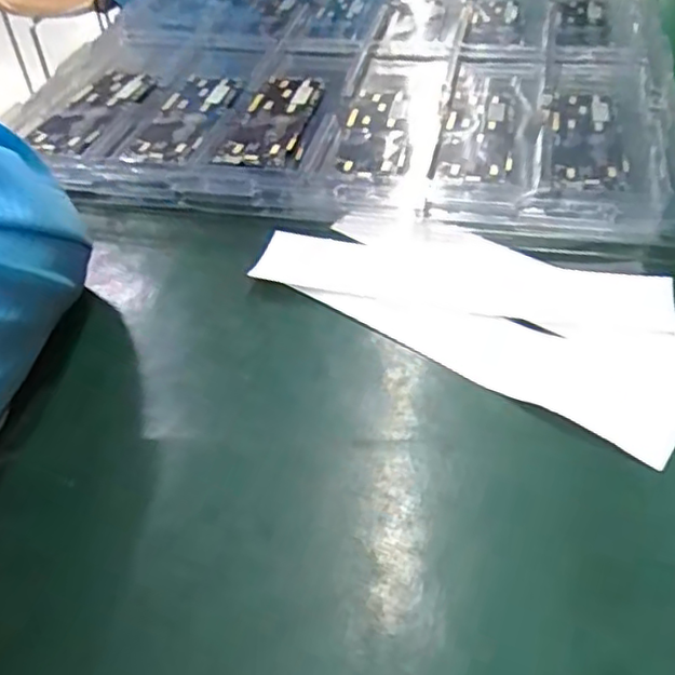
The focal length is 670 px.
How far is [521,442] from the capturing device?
0.283 meters

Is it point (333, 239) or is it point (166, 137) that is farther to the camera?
point (166, 137)

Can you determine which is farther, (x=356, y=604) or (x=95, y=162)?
(x=95, y=162)

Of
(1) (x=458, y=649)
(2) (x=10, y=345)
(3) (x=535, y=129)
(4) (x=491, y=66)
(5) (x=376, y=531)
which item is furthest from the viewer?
(4) (x=491, y=66)

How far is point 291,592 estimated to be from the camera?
244 mm

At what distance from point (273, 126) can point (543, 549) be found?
324 mm

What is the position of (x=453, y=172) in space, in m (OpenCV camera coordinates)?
(0.072, -0.102, 0.417)

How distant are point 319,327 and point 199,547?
128 mm

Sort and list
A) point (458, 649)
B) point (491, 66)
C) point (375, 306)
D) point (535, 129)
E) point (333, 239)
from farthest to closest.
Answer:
point (491, 66) → point (535, 129) → point (333, 239) → point (375, 306) → point (458, 649)

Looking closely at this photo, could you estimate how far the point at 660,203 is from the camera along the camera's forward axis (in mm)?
357

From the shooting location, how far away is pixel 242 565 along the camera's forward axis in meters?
0.253

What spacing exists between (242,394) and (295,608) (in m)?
0.110

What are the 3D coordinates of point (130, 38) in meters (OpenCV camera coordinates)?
(-0.163, -0.237, 0.558)

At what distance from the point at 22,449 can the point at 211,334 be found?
0.103 meters

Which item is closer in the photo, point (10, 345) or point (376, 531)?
point (376, 531)

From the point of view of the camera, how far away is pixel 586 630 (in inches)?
8.89

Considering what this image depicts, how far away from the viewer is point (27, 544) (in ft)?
0.865

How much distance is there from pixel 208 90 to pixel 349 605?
38.8 cm

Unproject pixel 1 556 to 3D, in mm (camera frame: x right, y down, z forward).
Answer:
(-125, 82, 257)

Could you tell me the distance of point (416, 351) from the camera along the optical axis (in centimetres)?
33.0

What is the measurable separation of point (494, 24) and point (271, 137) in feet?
0.780

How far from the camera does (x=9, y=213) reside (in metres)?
0.293

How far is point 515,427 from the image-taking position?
289mm
